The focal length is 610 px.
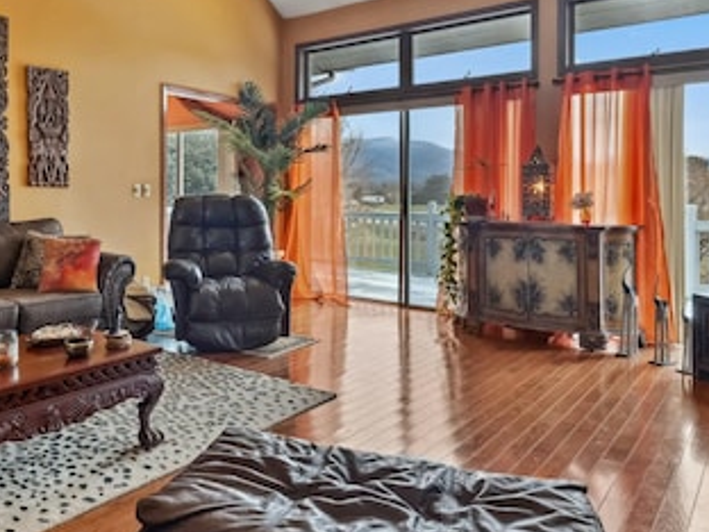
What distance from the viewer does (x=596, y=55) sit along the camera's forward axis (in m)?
5.26

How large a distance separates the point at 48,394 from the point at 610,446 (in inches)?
97.9

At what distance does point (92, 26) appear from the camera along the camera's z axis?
4.64 m

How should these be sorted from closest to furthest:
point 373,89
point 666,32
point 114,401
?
point 114,401
point 666,32
point 373,89

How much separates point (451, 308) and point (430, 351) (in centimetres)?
113

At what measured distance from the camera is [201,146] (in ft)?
21.6

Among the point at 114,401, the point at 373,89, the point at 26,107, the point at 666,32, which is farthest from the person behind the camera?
the point at 373,89

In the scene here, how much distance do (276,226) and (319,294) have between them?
878mm

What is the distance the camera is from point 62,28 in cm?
443

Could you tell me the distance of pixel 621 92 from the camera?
505 centimetres

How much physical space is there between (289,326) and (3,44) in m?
3.08

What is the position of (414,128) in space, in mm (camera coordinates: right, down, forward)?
(555, -1388, 6179)

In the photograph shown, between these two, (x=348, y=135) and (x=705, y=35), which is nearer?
(x=705, y=35)

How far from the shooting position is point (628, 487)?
276cm

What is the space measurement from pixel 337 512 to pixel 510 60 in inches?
196

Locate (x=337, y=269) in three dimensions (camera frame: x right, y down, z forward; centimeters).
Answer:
(-23, 1, 655)

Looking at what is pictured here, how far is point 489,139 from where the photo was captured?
5.61 metres

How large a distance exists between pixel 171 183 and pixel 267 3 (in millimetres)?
2335

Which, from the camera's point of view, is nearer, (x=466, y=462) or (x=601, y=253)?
(x=466, y=462)

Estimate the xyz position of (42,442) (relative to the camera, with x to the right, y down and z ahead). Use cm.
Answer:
(-144, 81, 271)

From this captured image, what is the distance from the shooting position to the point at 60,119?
446cm

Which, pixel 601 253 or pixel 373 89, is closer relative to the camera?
pixel 601 253

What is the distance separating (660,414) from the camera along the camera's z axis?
11.9 feet
